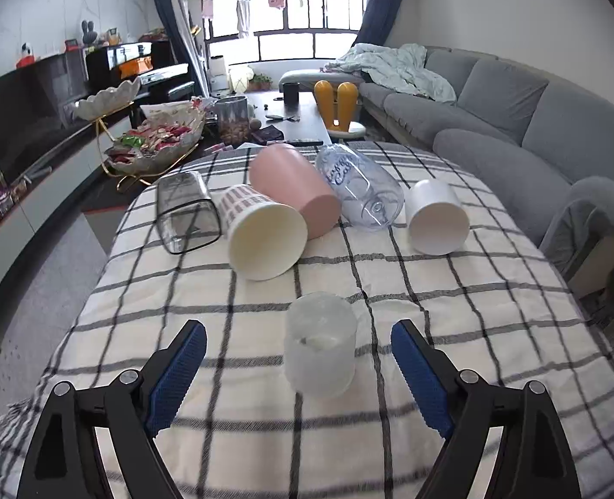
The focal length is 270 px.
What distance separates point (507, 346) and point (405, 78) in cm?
211.1

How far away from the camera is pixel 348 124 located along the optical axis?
4.073 ft

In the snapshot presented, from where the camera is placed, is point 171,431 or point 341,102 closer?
point 171,431

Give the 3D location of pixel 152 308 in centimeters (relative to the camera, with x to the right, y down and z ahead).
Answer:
(-14.3, 5.5, 21.3)

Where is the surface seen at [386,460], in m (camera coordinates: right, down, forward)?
(0.052, 0.135, 0.126)

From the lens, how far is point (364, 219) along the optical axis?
10.82 inches

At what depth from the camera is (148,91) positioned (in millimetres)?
1788

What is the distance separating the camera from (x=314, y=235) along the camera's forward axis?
0.28m

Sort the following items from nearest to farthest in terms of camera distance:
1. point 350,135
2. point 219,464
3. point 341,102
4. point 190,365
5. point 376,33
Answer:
point 190,365 < point 219,464 < point 341,102 < point 350,135 < point 376,33

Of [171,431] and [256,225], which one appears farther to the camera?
[256,225]

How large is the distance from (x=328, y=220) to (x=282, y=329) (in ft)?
0.41

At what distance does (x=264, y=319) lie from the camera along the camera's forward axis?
0.21 metres

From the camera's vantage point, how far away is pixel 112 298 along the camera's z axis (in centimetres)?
21.7

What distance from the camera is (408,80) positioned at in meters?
1.62

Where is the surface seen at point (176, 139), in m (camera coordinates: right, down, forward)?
(-0.330, -0.282, 0.579)

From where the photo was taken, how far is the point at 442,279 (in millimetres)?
240

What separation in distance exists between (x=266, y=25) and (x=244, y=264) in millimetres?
4785

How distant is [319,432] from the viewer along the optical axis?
0.14 meters

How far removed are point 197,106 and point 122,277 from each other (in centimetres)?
97.6

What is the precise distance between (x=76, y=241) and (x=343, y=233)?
60.15 inches

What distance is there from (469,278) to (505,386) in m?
0.12

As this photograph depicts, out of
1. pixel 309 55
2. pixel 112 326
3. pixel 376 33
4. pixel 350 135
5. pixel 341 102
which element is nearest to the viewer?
pixel 112 326

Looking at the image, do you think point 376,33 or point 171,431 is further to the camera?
point 376,33
